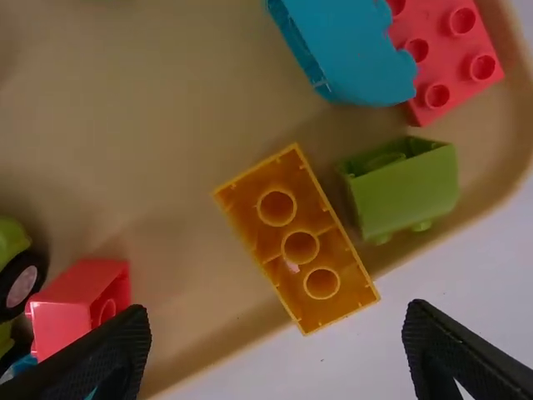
> From the point of view of a person staring straight into this camera, is the pinkish-red brick @ column 82, row 301 toward their left or right?
Right.
> From the camera's view, which side of the green brick @ column 404, row 187 should I push, left or right, to slide it away from the upside-down orange-yellow brick @ column 297, row 242?
Left.
> Leave the leftmost of the two items and take the other. Which one gets taken, the green brick @ column 404, row 187 or the upside-down orange-yellow brick @ column 297, row 242?
The green brick.
